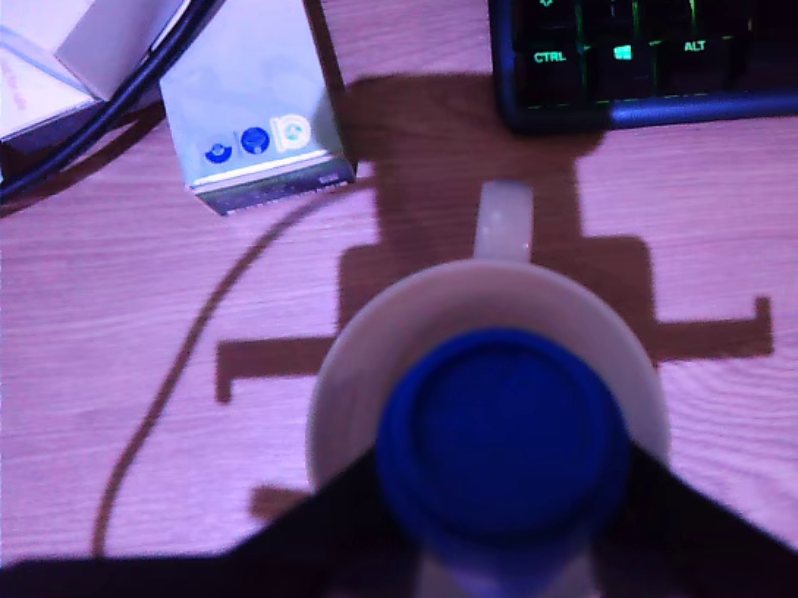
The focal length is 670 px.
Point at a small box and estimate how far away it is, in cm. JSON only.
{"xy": [257, 126], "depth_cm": 20.8}
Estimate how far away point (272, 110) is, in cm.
20.9
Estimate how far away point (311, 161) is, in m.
0.209
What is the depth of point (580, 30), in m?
0.220
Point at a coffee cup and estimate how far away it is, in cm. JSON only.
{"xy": [351, 362], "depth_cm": 15.5}
